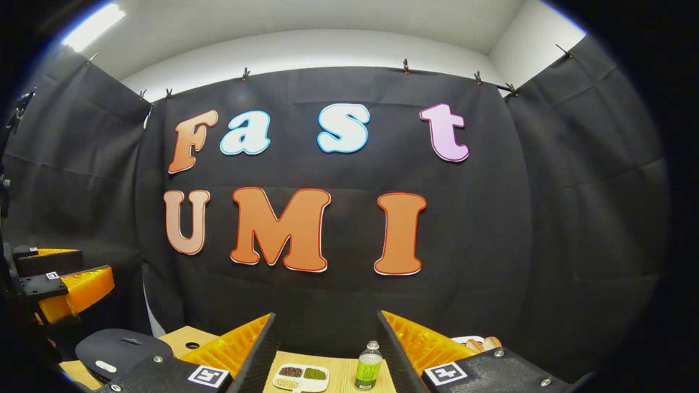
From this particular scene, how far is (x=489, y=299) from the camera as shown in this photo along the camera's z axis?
65.9cm

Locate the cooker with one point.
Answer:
(115, 353)

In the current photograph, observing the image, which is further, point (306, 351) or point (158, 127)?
point (158, 127)

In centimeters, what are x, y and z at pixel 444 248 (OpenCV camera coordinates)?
(32.7, 19.3, 71.9)

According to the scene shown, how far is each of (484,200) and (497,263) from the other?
0.880 feet

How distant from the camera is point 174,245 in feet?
2.415

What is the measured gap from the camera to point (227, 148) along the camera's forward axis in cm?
79.2

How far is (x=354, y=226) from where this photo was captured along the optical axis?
2.451 feet

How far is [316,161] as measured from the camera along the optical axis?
2.612ft

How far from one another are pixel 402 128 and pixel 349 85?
0.317 meters

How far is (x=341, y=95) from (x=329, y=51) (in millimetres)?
506

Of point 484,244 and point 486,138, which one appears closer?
point 484,244

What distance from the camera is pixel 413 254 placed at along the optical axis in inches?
28.44

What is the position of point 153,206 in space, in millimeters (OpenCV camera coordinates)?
(-820, 28, 716)

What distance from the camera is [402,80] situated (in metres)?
0.895

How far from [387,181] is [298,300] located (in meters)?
0.560

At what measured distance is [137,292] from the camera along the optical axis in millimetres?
627
